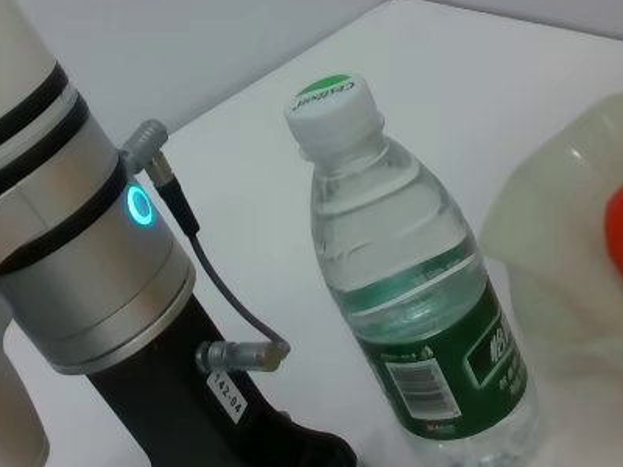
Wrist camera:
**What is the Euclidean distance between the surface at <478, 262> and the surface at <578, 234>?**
~11 cm.

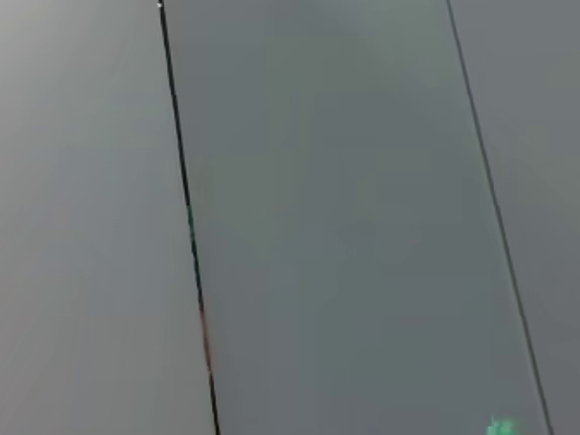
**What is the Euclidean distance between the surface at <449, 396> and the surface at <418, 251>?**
~10 cm.

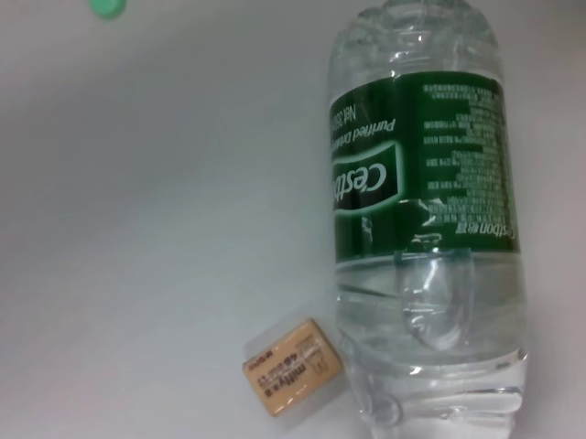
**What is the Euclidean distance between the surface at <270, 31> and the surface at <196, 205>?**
~8 cm.

